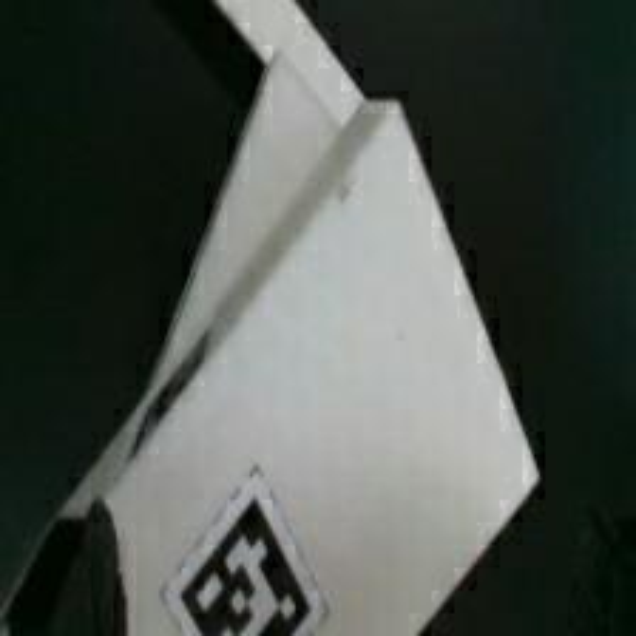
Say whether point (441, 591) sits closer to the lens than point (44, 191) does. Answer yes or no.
Yes.

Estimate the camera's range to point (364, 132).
3.4 inches.

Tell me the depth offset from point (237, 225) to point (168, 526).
-1.0 inches.

